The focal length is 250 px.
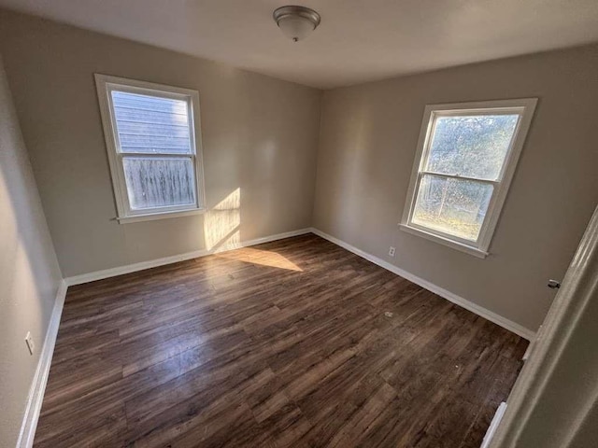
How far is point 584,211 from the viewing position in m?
1.90

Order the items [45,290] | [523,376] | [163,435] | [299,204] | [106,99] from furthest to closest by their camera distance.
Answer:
1. [299,204]
2. [106,99]
3. [45,290]
4. [163,435]
5. [523,376]

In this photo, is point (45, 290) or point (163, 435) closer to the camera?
point (163, 435)

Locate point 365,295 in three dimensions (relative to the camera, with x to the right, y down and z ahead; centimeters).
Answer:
(74, 80, 275)

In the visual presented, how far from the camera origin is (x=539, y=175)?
207 centimetres

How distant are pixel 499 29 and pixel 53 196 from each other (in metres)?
3.85

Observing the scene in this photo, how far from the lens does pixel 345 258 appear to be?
3.63m

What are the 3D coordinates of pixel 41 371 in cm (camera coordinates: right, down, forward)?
(-168, 97, 161)

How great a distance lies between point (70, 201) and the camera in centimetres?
241

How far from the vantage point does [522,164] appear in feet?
7.00

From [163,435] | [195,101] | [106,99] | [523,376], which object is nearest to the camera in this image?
[523,376]

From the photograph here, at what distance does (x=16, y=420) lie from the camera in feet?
4.04

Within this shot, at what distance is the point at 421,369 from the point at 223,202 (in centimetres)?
288

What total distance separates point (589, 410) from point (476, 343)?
7.60 feet

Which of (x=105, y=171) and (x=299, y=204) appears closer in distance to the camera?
(x=105, y=171)

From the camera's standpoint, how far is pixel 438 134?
2701 mm

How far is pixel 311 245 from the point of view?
4016 millimetres

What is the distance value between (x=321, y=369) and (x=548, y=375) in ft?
5.50

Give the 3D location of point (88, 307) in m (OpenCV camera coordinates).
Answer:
(-1.97, 0.78, 2.31)

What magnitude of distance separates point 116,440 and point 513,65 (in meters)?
3.84

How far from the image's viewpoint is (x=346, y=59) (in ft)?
7.95

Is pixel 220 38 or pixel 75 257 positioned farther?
pixel 75 257

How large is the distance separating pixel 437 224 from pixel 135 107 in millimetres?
3507
